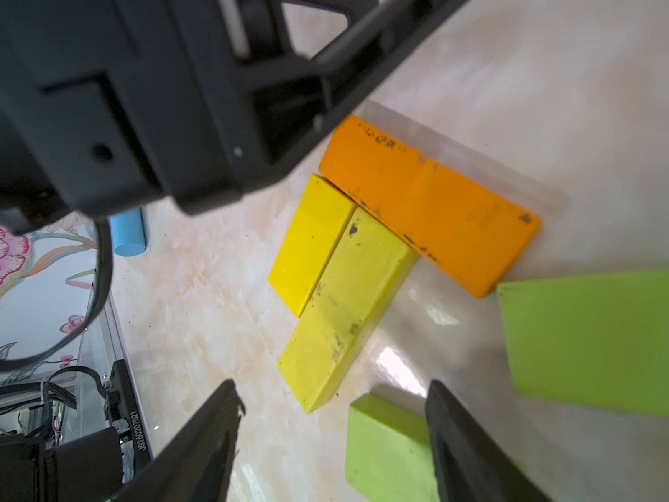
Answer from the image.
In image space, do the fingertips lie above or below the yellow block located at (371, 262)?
below
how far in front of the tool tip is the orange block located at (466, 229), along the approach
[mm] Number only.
19
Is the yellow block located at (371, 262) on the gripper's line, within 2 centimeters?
no
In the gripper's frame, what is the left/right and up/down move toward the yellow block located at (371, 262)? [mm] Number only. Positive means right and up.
(13, 32)
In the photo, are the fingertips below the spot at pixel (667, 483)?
no
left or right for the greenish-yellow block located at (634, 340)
right
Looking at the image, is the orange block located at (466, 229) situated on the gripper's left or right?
right
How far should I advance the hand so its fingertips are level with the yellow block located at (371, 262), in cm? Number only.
3.4
